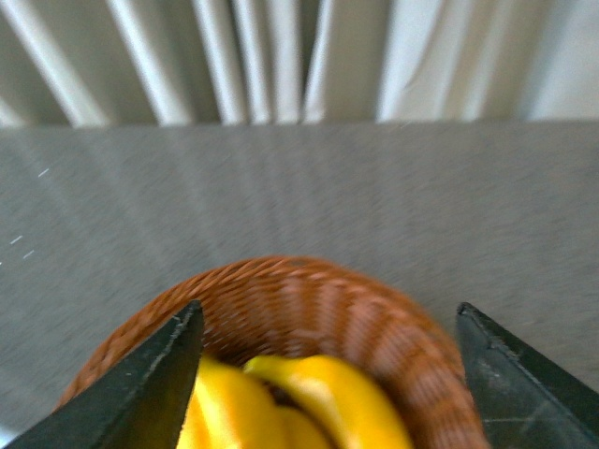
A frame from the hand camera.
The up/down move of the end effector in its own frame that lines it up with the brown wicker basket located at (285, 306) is 12 cm down.
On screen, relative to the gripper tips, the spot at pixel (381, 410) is lower.
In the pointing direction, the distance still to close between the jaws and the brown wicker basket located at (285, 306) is 13 cm.
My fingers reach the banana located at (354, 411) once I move 2 cm to the right, 13 cm down and 6 cm forward.
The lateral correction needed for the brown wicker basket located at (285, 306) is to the left.
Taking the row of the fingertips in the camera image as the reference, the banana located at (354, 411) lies below it.
